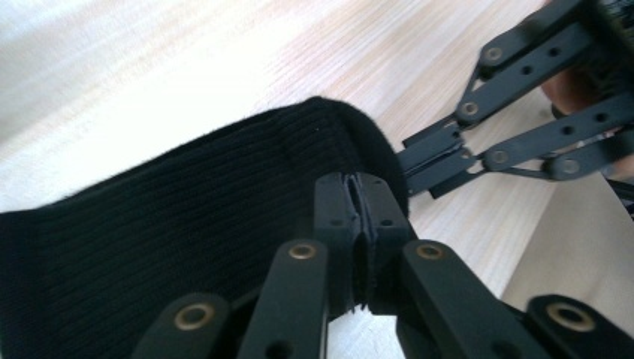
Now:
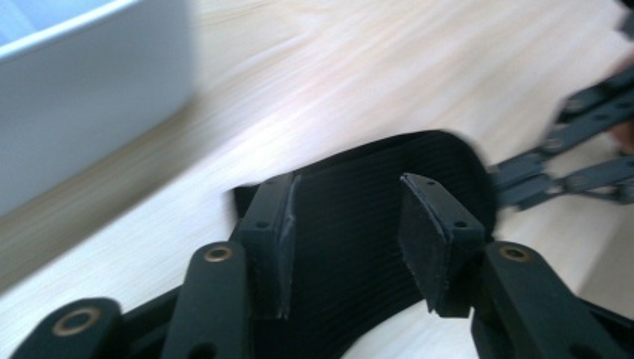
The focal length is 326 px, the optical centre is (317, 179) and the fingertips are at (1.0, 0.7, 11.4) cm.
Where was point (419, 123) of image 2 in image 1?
[311, 91]
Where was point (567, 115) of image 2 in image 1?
[487, 69]
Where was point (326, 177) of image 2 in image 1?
[159, 175]
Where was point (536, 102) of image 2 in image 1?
[462, 52]
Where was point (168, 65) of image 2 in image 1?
out of view
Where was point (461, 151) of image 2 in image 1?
[358, 126]
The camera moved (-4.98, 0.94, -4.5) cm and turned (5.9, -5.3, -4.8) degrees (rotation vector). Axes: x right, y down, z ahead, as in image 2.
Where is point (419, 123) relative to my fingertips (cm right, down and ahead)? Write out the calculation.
Match in image 1: (311, 91)
Lens distortion: small
Corrected for the turn = (311, 91) rotated by (-5.9, 5.3, 4.8) degrees = (347, 127)
Parallax in x = 347 - 419 = -72 px
Pixels from centre = 347 - 317 = 30 px
Depth = (focal length * move right - pixels from centre * move ahead) / parallax = (326 * (-4.98) - 30 * (-4.5)) / (-72) = (-1623.48 - (-135)) / (-72) = -1488.48 / (-72) = 20.7 cm
Right of the camera = (x - centre x) * depth / focal length = (419 - 317) * 20.7 / 326 = 6.5 cm
Down from the camera = (y - centre y) * depth / focal length = (123 - 179) * 20.7 / 326 = -3.6 cm
Offset = (right, down, depth) - fingertips = (6.5, -3.6, 20.7) - (1.0, 0.7, 11.4) = (5.5, -4.3, 9.3) cm
Between the fingers? no
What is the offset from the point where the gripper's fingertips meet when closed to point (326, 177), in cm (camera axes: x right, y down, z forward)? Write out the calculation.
Match in image 1: (159, 175)
Lens distortion: small
Corrected for the turn = (159, 175) rotated by (-5.9, 5.3, 4.8) degrees = (194, 197)
Parallax in x = 194 - 326 = -132 px
Pixels from centre = 194 - 317 = -123 px
Depth = (focal length * move right - pixels from centre * move ahead) / parallax = (326 * (-4.98) - (-123) * (-4.5)) / (-132) = (-1623.48 - 553.5) / (-132) = -2176.98 / (-132) = 16.5 cm
Right of the camera = (x - centre x) * depth / focal length = (326 - 317) * 16.5 / 326 = 0.5 cm
Down from the camera = (y - centre y) * depth / focal length = (177 - 179) * 16.5 / 326 = -0.1 cm
Offset = (right, down, depth) - fingertips = (0.5, -0.1, 16.5) - (1.0, 0.7, 11.4) = (-0.5, -0.8, 5.1) cm
Between the fingers? no
